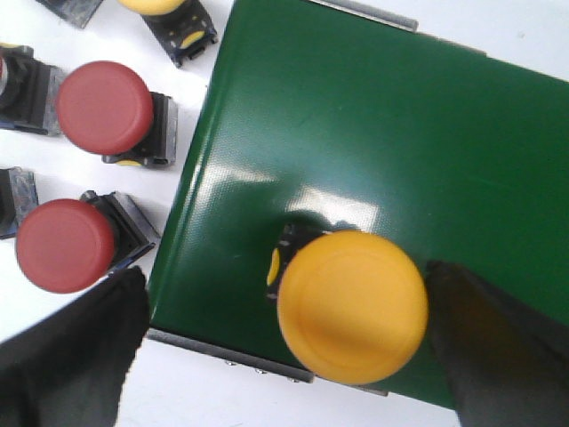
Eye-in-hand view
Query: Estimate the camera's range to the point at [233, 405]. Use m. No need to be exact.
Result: 0.25 m.
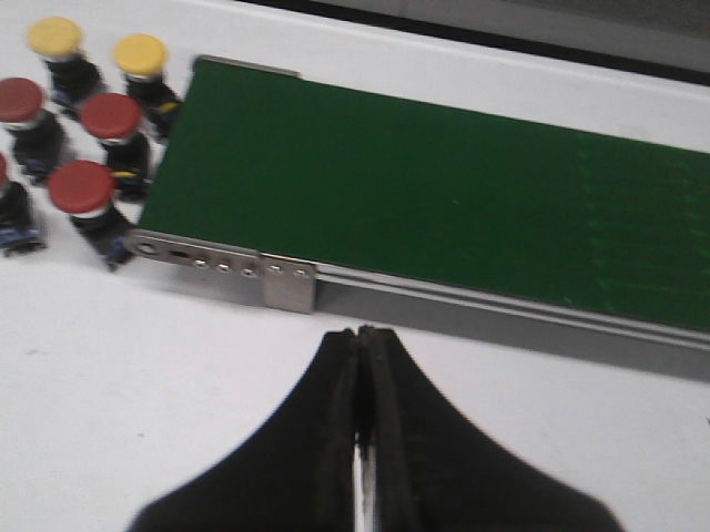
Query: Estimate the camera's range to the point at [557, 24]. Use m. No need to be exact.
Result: 0.53 m.
